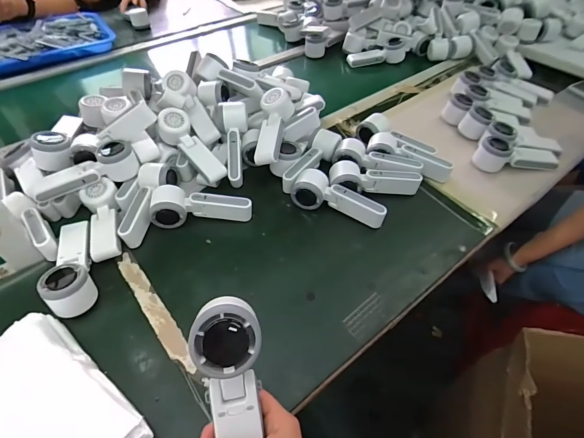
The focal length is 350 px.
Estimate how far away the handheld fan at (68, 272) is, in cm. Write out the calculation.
Edge pixels: (62, 226), (75, 316)
Real size ≈ 13.6 cm
Size in the image = √((75 − 62)² + (316 − 226)²) = 91 px
Depth = focal length × real size / size in the image = 350 × 13.6 / 91 = 52.3 cm
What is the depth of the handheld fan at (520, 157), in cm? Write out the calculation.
Edge pixels: (477, 148), (555, 168)
Real size ≈ 16.2 cm
Size in the image = √((555 − 477)² + (168 − 148)²) = 81 px
Depth = focal length × real size / size in the image = 350 × 16.2 / 81 = 70.0 cm
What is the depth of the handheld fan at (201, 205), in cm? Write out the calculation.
Edge pixels: (149, 206), (252, 206)
Real size ≈ 17.6 cm
Size in the image = 252 − 149 = 103 px
Depth = focal length × real size / size in the image = 350 × 17.6 / 103 = 59.8 cm
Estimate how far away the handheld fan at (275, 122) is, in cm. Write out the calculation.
Edge pixels: (279, 87), (270, 164)
Real size ≈ 14.7 cm
Size in the image = √((279 − 270)² + (164 − 87)²) = 78 px
Depth = focal length × real size / size in the image = 350 × 14.7 / 78 = 66.0 cm
